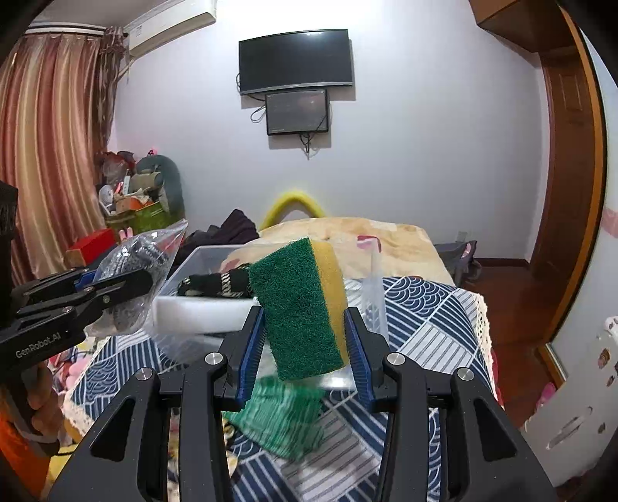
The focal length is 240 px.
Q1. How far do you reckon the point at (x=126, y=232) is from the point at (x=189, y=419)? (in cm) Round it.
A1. ~127 cm.

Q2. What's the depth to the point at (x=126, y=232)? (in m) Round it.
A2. ~0.97 m.

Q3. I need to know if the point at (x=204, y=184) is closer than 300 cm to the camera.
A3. Yes.

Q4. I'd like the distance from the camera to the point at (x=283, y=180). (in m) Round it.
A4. ~1.59 m.

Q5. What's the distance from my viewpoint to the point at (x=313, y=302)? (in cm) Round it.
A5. ~11 cm.

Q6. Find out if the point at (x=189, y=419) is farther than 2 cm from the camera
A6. Yes.

